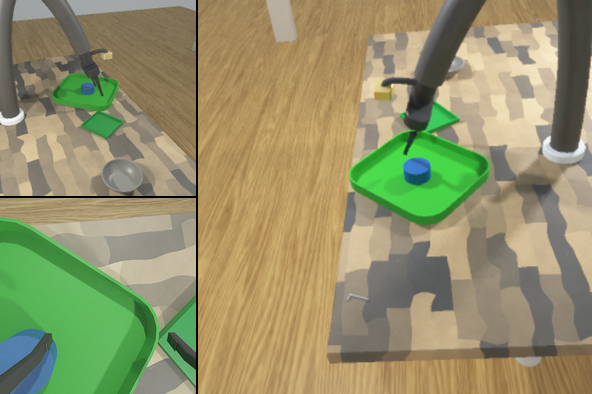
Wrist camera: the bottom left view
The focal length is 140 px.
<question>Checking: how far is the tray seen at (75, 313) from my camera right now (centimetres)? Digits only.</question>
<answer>17.0</answer>
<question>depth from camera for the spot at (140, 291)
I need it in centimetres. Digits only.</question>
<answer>18.8</answer>
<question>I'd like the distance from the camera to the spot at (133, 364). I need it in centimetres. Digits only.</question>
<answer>18.1</answer>
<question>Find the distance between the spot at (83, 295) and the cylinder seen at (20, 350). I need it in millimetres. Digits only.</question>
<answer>88</answer>
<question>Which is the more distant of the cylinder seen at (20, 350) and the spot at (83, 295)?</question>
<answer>spot at (83, 295)</answer>
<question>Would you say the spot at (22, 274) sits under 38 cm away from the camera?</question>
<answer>yes</answer>
